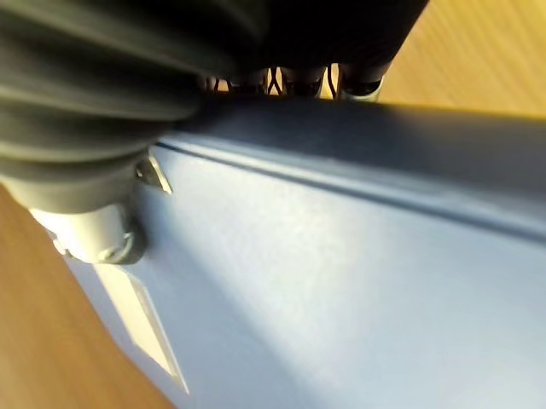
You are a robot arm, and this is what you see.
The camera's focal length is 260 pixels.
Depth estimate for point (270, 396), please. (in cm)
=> 10.2 cm
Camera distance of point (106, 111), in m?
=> 0.053 m
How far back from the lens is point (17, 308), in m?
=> 0.320 m
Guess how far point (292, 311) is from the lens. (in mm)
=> 68 mm
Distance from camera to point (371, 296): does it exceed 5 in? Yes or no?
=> no
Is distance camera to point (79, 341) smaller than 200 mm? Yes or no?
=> no
